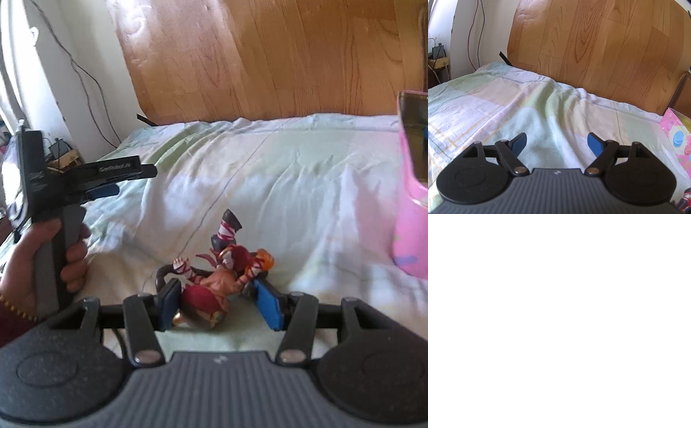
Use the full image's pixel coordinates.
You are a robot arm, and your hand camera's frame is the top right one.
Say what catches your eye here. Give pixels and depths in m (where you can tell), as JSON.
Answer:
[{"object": "wooden headboard", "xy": [592, 49], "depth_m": 0.359}, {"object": "pale checked sheet", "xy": [510, 105], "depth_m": 0.225}, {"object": "pink box", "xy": [677, 131]}]

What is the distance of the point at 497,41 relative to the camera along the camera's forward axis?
427 millimetres

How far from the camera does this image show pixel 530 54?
41.9cm

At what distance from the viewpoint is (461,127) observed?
0.16m

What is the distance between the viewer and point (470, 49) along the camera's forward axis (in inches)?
17.00

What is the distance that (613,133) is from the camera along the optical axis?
236 mm

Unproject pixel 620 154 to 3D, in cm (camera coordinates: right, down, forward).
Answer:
(5.5, 4.2, 9.0)

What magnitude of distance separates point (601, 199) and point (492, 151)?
8.7 cm

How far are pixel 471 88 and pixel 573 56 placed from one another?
330 mm

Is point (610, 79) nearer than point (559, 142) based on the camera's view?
No

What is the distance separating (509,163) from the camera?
6.3cm

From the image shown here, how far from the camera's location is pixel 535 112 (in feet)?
0.73

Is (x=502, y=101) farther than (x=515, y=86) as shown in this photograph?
No

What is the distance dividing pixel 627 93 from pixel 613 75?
0.10m

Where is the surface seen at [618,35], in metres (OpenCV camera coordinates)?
(0.200, -0.227, 0.311)

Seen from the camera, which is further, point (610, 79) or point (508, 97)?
point (610, 79)

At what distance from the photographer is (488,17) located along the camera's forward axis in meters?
0.38

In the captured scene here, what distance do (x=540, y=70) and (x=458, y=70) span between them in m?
0.40
